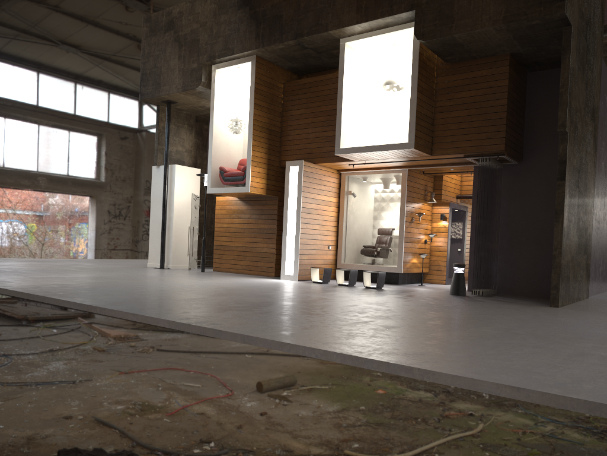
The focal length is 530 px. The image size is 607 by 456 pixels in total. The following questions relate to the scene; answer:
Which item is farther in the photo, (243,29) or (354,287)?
(243,29)

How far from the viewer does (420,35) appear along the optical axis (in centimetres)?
1048

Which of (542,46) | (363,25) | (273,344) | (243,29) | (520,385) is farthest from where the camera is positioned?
(243,29)

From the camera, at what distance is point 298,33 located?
1233 cm

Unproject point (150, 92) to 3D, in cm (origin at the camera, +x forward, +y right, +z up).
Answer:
(1564, -455, 482)

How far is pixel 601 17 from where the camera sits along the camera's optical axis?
467 inches

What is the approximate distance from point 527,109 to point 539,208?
7.45 feet

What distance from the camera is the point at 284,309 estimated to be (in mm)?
7489

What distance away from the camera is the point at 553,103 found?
38.1 feet

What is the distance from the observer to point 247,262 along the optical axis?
49.7ft

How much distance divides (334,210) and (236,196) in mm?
2815

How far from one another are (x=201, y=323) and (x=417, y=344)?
2.36 m

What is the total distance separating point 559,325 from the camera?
23.7 feet

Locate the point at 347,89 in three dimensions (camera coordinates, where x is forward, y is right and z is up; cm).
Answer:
(1228, 102, 385)

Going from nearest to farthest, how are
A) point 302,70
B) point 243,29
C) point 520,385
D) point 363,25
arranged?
point 520,385 → point 363,25 → point 243,29 → point 302,70

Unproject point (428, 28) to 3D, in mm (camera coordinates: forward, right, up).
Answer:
(10385, 2468, 4465)

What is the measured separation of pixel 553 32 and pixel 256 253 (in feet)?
29.2

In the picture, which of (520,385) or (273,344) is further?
(273,344)

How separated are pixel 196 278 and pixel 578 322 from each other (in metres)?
8.43

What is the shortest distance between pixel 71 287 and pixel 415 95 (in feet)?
25.5

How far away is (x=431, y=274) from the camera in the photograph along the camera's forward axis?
1497 centimetres

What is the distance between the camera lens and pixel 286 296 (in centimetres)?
936
